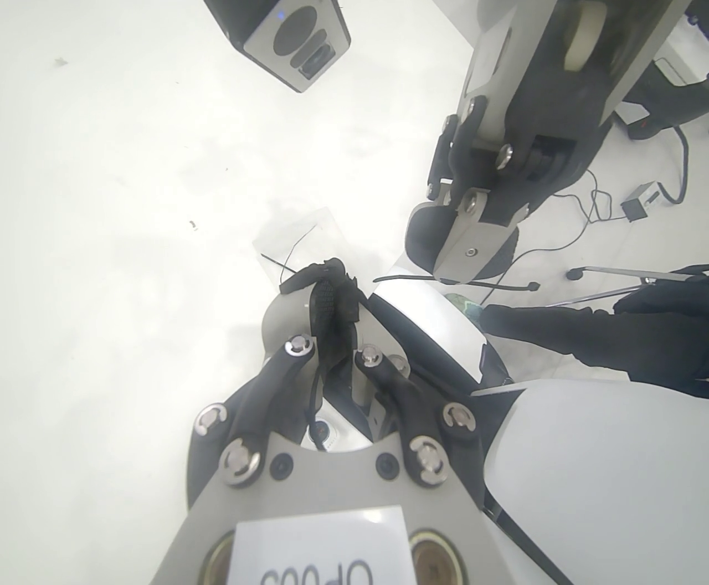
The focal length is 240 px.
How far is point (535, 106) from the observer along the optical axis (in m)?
0.08

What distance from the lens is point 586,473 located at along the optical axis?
0.20 m

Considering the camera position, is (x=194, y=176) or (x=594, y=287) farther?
(x=594, y=287)

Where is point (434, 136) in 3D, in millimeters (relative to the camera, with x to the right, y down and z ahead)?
(142, -234, 375)

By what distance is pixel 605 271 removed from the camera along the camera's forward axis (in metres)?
1.08

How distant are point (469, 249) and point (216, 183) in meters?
0.29

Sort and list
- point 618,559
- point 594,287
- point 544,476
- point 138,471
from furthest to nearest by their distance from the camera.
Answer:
point 594,287, point 138,471, point 544,476, point 618,559

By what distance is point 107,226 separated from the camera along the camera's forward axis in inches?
10.04

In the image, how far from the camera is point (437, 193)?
140mm

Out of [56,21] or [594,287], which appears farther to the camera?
[594,287]

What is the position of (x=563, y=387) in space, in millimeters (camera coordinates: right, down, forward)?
(234, 102, 260)

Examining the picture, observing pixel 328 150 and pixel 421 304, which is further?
pixel 421 304

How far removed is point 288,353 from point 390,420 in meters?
0.04

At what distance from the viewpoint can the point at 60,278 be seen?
241 millimetres

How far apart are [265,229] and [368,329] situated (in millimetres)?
238

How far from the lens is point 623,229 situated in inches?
58.14

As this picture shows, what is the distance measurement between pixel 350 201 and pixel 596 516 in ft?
1.20

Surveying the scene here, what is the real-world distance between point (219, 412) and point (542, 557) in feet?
1.01

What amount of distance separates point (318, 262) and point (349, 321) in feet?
0.70

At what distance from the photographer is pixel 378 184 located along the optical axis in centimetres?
34.3

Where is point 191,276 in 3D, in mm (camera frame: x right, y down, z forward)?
(-164, -16, 271)

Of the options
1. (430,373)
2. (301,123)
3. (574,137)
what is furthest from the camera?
(430,373)

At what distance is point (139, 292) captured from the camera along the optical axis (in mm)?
257
